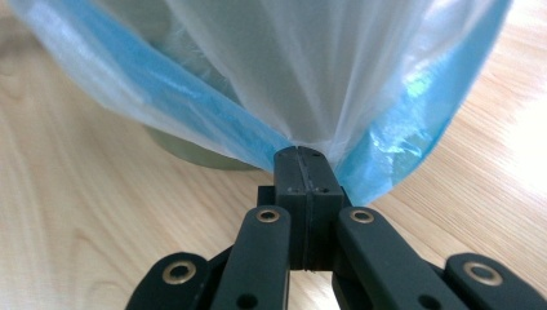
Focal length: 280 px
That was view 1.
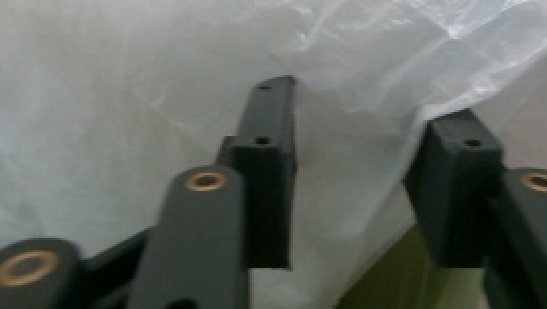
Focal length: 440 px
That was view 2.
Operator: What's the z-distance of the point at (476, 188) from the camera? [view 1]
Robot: 147 mm
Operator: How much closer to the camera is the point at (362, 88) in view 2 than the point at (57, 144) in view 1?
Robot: 64 mm
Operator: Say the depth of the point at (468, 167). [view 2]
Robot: 78 mm
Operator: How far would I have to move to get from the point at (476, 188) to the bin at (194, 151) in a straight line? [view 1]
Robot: 153 mm
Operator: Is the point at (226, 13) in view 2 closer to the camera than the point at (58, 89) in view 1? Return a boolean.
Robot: True
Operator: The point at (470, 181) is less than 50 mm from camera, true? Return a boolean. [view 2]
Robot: False
